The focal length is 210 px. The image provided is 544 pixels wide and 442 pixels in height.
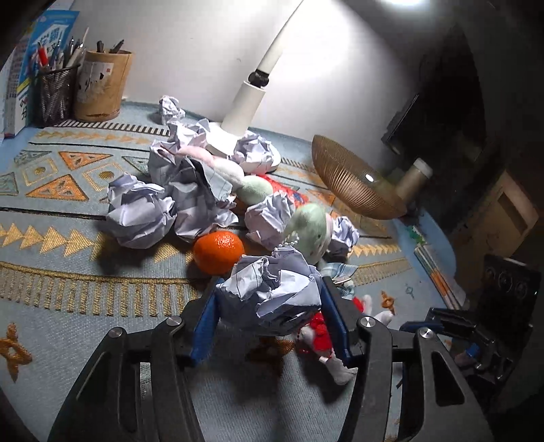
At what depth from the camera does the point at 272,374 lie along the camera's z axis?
0.124 metres

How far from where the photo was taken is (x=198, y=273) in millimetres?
158

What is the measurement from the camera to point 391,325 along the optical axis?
0.718 feet

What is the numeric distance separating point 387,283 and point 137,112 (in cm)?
53.3

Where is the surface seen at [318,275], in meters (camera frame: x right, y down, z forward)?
(0.025, 0.025, 0.105)

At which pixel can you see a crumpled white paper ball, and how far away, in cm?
[272,292], 8.4 cm

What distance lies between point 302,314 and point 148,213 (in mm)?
109

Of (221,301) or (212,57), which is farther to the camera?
(212,57)

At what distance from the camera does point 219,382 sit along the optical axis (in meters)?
0.105

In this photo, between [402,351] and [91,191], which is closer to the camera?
[402,351]

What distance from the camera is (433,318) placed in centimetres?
16.4

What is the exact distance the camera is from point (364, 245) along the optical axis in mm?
330

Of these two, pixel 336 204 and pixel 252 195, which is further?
pixel 336 204

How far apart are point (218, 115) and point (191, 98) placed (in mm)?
71

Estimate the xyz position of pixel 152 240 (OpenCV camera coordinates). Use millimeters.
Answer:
(-85, 10, 134)

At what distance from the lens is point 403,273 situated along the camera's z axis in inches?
13.30

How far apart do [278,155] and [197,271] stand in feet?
0.948

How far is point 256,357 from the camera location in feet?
0.426
